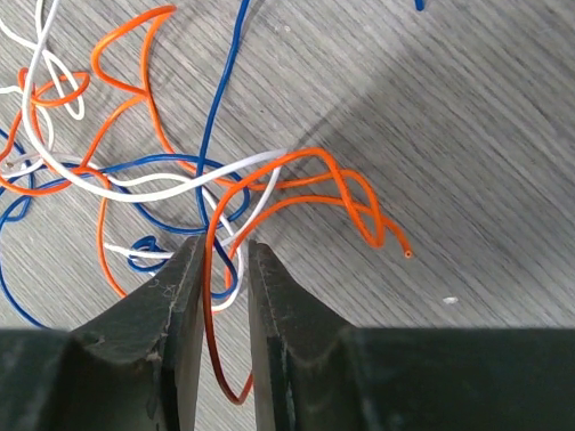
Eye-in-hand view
[INFO] camera-to-spot at pixel 65,78 distance: 6.8 inches
[INFO] the spot at pixel 253,18 to the spot at pixel 188,192 straight line: 2.5 inches
[INFO] the spot at pixel 495,72 depth: 4.9 inches
